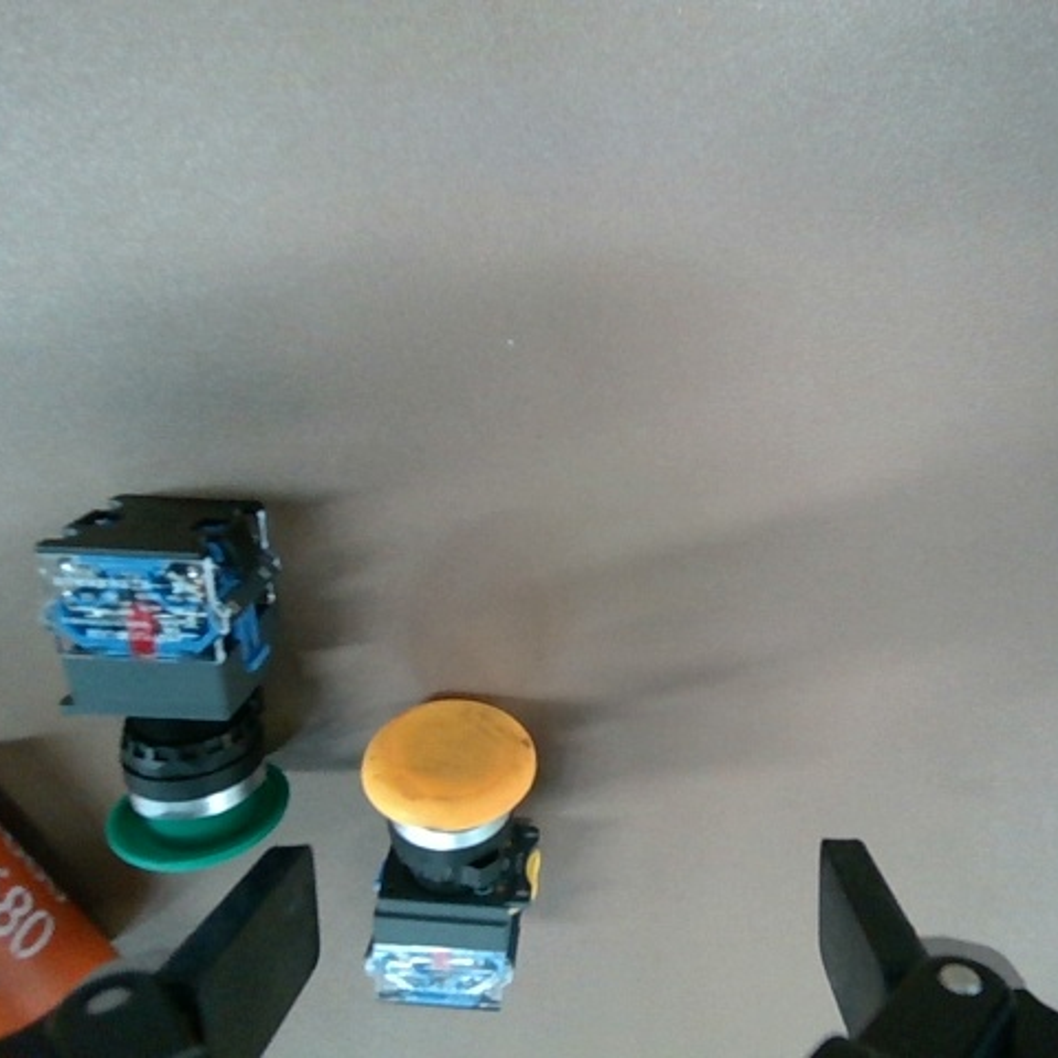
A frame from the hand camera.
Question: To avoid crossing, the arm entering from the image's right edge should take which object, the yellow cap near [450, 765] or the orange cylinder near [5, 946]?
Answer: the yellow cap

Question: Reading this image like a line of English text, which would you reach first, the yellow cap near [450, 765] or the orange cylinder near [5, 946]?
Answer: the orange cylinder

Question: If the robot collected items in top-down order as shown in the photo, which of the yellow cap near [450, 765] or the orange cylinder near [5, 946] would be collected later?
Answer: the orange cylinder

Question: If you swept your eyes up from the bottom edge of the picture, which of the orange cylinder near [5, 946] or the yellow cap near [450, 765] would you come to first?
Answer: the orange cylinder

